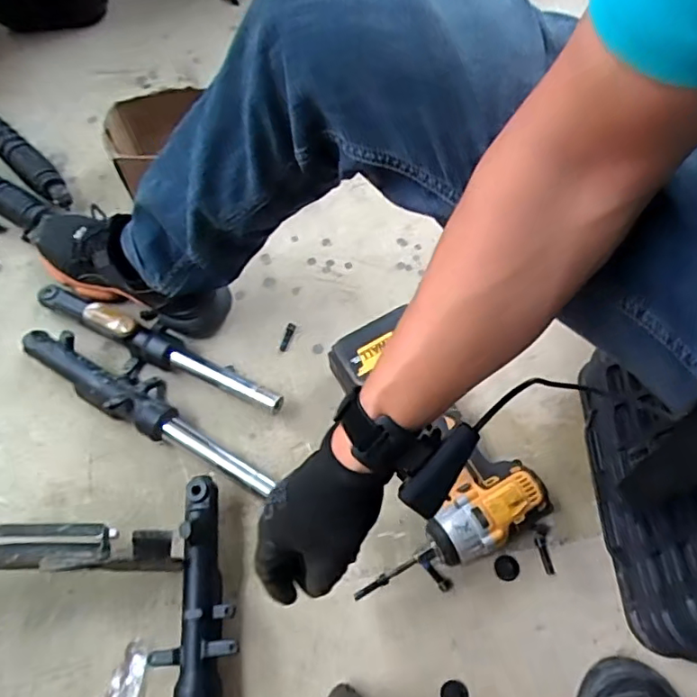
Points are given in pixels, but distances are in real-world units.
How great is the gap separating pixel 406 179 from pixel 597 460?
1.304ft

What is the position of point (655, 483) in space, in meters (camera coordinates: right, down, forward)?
(0.235, 0.103, 0.427)

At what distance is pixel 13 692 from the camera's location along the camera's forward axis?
1.778 feet

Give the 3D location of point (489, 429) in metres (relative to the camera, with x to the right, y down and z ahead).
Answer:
(0.160, 0.092, 0.633)

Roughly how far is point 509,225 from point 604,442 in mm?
372

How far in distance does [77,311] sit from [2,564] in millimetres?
309

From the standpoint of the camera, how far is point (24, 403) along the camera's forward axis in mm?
684

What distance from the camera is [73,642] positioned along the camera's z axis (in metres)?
0.557

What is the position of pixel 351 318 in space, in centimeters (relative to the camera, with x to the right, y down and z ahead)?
(0.4, -3.9, 72.0)

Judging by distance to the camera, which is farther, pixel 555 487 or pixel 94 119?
pixel 94 119

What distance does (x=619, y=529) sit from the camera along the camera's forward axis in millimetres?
553

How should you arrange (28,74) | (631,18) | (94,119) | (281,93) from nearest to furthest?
(631,18)
(281,93)
(94,119)
(28,74)

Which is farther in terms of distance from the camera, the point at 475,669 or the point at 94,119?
the point at 94,119

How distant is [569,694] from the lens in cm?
51.6

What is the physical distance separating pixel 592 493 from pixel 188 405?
1.544 feet

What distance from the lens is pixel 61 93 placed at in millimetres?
1013

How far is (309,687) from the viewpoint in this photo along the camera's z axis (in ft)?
1.720

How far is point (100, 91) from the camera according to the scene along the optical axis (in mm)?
973

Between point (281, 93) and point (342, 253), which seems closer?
point (281, 93)

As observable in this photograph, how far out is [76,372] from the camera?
2.133 feet

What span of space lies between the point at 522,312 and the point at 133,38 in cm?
104.2

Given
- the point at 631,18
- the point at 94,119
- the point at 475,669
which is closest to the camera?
the point at 631,18

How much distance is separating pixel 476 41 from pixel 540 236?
0.130m
